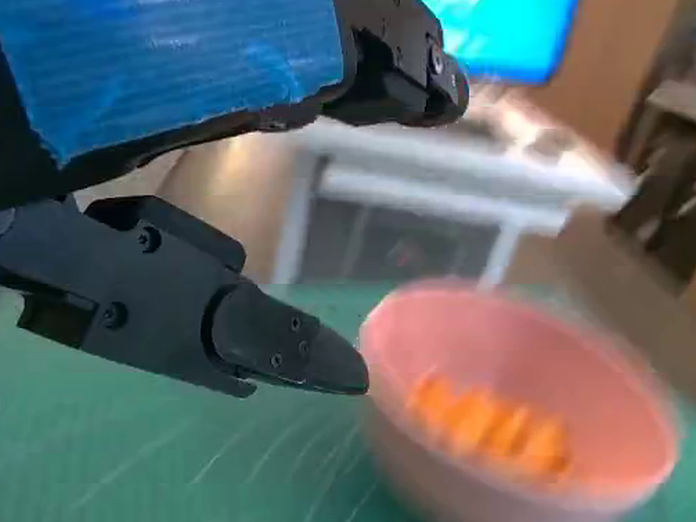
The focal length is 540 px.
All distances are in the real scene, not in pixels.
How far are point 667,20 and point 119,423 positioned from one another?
295.1 centimetres

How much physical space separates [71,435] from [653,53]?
9.712ft

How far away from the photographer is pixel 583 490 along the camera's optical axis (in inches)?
10.10

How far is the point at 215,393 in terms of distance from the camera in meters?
0.40

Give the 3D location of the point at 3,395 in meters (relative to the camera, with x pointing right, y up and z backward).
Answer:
(-0.222, -0.086, -0.354)

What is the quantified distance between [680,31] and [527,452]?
2847 mm

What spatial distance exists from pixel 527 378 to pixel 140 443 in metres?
0.28

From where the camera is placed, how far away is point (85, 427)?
347mm

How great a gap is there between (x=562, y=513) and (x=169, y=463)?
0.740ft

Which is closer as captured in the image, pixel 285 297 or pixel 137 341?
pixel 137 341

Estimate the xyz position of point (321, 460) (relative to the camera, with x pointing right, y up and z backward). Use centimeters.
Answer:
(-1.7, -13.3, -36.8)

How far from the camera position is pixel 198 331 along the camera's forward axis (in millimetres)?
94

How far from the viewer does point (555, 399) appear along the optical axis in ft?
1.30

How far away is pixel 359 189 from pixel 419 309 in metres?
0.61

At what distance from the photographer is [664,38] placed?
2.50 meters

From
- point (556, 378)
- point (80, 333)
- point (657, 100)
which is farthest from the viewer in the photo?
point (657, 100)

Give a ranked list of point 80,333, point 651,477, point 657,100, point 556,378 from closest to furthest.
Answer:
point 80,333 → point 651,477 → point 556,378 → point 657,100

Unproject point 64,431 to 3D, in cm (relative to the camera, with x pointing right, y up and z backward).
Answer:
(-17.6, -10.5, -34.0)

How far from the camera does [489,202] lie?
1070 millimetres

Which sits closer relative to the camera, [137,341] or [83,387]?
[137,341]

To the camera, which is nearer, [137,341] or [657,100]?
[137,341]

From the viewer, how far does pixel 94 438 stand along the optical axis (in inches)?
13.42

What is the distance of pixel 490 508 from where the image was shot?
0.27m
